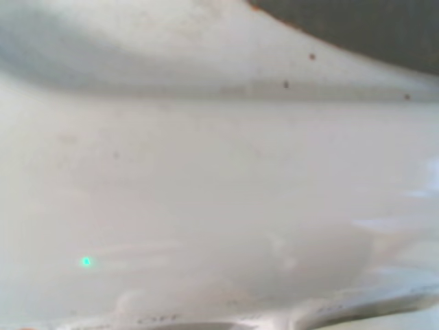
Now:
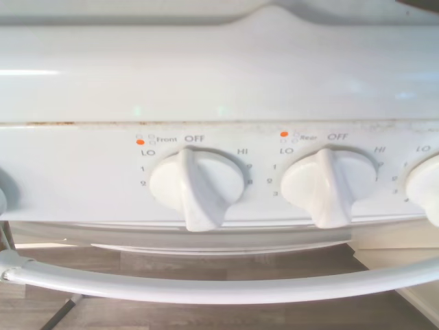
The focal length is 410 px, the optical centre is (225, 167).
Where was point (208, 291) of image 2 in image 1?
out of view
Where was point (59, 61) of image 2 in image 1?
out of view
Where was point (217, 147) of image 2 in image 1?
out of view
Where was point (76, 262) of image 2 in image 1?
out of view
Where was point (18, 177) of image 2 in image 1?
out of view
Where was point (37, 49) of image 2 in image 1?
out of view
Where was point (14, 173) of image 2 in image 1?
out of view
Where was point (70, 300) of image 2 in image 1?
out of view
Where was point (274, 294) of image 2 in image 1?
out of view
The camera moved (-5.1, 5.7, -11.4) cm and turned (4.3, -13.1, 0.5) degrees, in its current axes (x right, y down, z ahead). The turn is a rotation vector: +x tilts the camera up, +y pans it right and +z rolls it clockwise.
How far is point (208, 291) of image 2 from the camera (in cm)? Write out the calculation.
Match in image 1: out of view, so can't triangulate
Estimated depth ≈ 29.4 cm
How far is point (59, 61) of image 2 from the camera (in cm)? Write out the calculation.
Match in image 1: out of view, so can't triangulate
Estimated depth ≈ 17.0 cm
